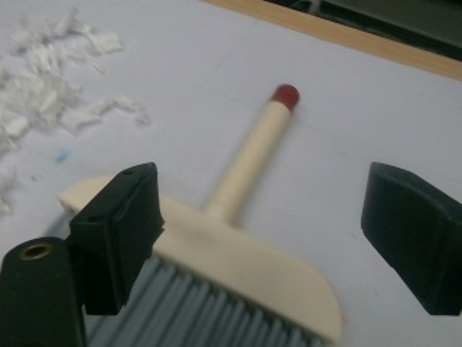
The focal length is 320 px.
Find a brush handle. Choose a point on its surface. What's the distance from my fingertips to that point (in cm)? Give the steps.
Where the fingertips would meet: pixel (261, 191), depth ≈ 11.2 cm
Brush handle: pixel (233, 188), depth ≈ 21.1 cm
Forward = object depth − fingertip depth = 21.1 − 11.2 = 9.9 cm
Right of the fingertips ≈ -1.1 cm
Down from the fingertips ≈ 0.4 cm
Distance = √(forward² + right² + down²) = √(9.9² + (-1.1)² + 0.4²) = 10.0 cm
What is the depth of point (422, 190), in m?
0.076
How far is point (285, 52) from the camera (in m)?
0.329
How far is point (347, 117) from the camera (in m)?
0.276
